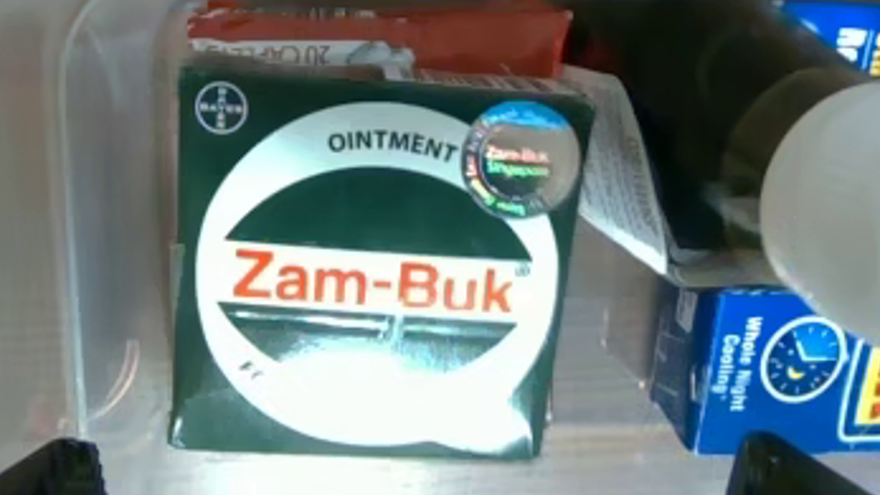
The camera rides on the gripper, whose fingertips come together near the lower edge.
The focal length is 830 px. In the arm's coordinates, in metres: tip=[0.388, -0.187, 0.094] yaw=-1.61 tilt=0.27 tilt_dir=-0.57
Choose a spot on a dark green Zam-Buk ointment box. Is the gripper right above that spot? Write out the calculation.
Dark green Zam-Buk ointment box: pixel (376, 194)
Spot straight below the gripper: (360, 351)
Gap right in the image ≈ 0.002 m
Gap up in the image ≈ 0.025 m
Image right, in the arm's axes = (cos(yaw), sin(yaw)) = (cos(-1.61), sin(-1.61)) = (-0.039, -0.999)
Image up, in the arm's axes = (-sin(yaw), cos(yaw)) = (0.999, -0.039)
Move = gap right × image right + gap up × image up = 0.002 × (-0.039, -0.999) + 0.025 × (0.999, -0.039) = (0.025, -0.003) m
Target = tip + move = (0.388, -0.187) + (0.025, -0.003) = (0.413, -0.190) m
Length of the move = √(0.025² + (-0.003)²) = 0.025 m
Lined up (within 0.02 m)? 0.025 ≥ 0.02, so no
